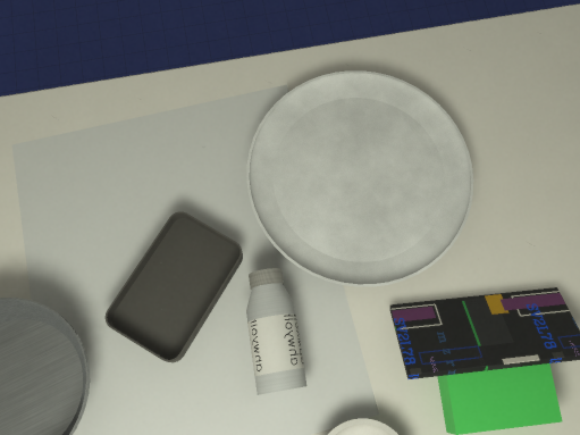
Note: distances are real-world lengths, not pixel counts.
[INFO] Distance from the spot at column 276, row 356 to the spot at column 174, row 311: 11 cm
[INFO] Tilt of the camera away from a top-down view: 15°
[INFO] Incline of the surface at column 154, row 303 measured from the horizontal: 0°
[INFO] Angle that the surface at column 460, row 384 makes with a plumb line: 90°
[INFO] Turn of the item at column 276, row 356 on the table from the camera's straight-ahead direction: 12°
